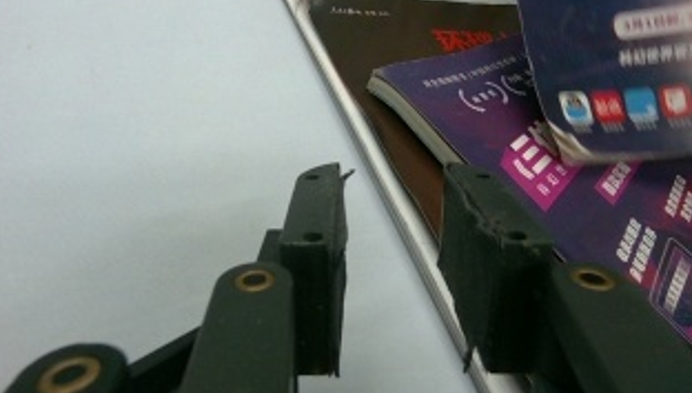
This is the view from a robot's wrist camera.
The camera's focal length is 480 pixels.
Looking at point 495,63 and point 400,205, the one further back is point 495,63.
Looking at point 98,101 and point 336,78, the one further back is point 336,78.
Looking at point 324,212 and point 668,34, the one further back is point 668,34.
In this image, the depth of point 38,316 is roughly 12 cm.
